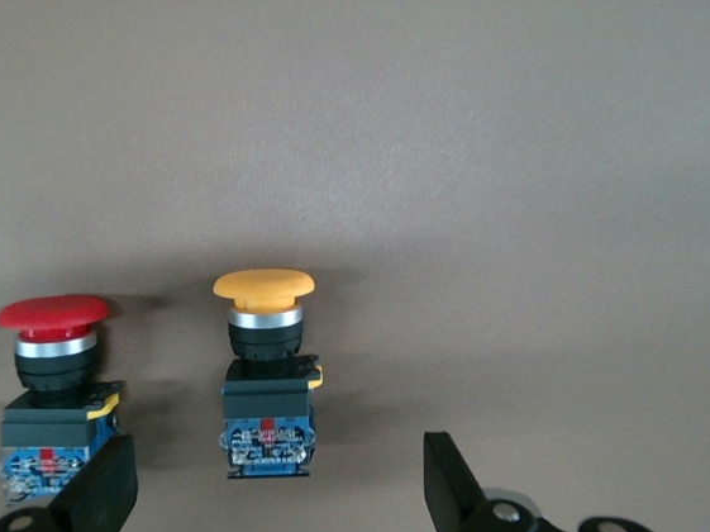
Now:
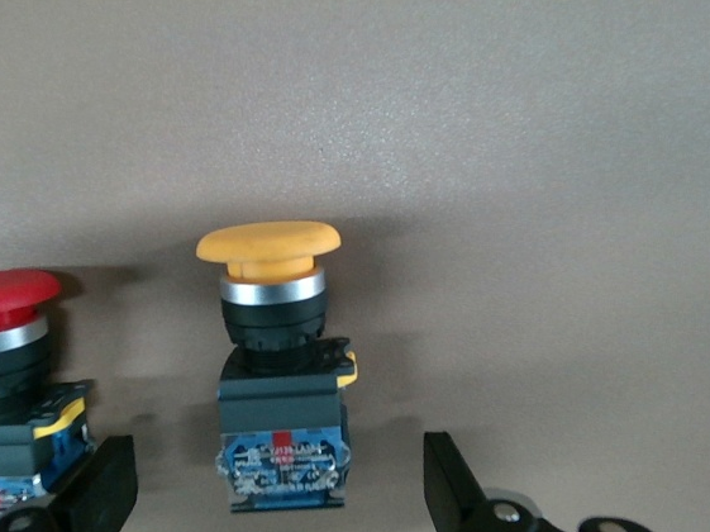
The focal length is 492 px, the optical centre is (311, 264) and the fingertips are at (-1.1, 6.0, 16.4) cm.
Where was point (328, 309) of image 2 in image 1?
[304, 332]
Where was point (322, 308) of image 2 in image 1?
[299, 332]
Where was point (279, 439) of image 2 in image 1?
[265, 424]
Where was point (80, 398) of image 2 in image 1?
[116, 393]
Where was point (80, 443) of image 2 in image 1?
[111, 429]
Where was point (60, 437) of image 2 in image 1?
[101, 421]
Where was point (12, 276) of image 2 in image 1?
[73, 301]
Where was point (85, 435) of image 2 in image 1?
[114, 423]
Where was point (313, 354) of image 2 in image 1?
[291, 365]
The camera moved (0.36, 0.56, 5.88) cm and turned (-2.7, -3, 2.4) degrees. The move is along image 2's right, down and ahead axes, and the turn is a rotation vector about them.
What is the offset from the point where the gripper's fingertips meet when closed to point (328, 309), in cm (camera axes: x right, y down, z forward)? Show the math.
Match in image 1: (304, 332)
Lens distortion: small
Without the rotation = (304, 332) rotated by (2.7, 3, -2.4) degrees = (332, 308)
Disparity in x = 332 − 328 = 4 px, too small to triangulate
Depth ≈ 15.9 cm
Right of the camera = (x − centre x) × depth ÷ focal length = (328 − 311) × 15.9 ÷ 492 = 0.5 cm
Down from the camera = (y − centre y) × depth ÷ focal length = (309 − 264) × 15.9 ÷ 492 = 1.5 cm
From the fingertips = (right, down, depth) − fingertips = (0.5, 1.5, 15.9) − (-1.1, 6.0, 16.4) = (1.6, -4.5, -0.5) cm
Is that point where the fingertips would close? no
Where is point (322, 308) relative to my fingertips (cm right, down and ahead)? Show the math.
Match in image 1: (299, 332)
Lens distortion: small
Without the rotation = (299, 332) rotated by (2.7, 3, -2.4) degrees = (327, 308)
Disparity in x = 327 − 322 = 5 px, too small to triangulate
Depth ≈ 14.4 cm
Right of the camera = (x − centre x) × depth ÷ focal length = (322 − 311) × 14.4 ÷ 492 = 0.3 cm
Down from the camera = (y − centre y) × depth ÷ focal length = (308 − 264) × 14.4 ÷ 492 = 1.3 cm
From the fingertips = (right, down, depth) − fingertips = (0.3, 1.3, 14.4) − (-1.1, 6.0, 16.4) = (1.4, -4.7, -2.0) cm
Is that point where the fingertips would close? no
